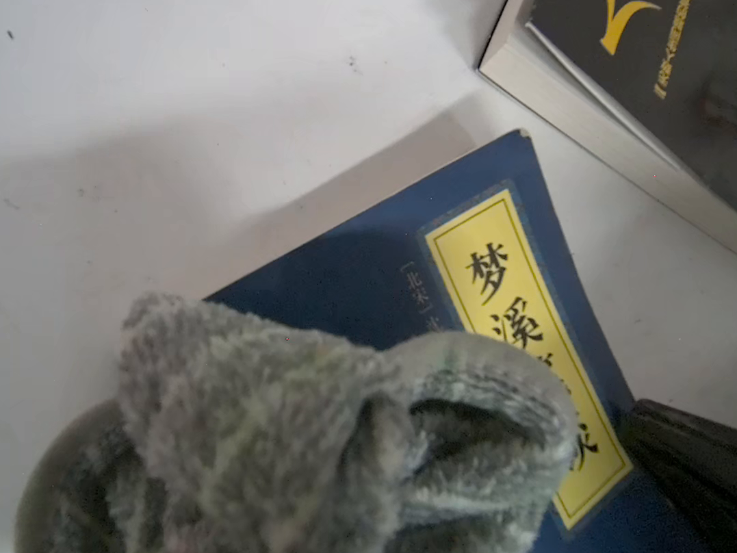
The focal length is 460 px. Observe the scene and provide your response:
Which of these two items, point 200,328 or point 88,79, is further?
point 88,79

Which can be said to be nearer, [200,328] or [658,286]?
[200,328]

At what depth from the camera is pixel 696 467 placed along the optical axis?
143mm

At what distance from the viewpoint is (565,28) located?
0.492 feet

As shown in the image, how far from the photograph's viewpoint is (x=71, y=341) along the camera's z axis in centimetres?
11.2

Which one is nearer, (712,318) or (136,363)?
(136,363)

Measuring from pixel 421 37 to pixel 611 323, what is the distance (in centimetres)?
11.3

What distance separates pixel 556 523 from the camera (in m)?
0.15

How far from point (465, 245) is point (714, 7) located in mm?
136

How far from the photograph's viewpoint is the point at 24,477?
0.11 meters

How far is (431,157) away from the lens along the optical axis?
0.511 feet

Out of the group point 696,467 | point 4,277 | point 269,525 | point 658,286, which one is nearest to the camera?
point 269,525

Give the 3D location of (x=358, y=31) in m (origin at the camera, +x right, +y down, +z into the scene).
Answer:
(-0.004, -0.077, 0.148)

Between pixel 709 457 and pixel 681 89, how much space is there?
4.38 inches

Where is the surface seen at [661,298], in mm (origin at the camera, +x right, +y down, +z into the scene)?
(102, 6, 186)

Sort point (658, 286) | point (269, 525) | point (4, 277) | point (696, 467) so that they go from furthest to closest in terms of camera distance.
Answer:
point (658, 286) > point (696, 467) > point (4, 277) > point (269, 525)

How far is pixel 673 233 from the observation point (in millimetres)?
192

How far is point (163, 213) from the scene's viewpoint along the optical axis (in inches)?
4.81

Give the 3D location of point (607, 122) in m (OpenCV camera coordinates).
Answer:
(0.078, -0.049, 0.166)

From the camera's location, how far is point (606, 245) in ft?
0.59

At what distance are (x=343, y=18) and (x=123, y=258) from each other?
0.329 feet

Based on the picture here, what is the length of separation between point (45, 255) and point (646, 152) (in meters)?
0.19

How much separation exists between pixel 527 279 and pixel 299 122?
0.08m
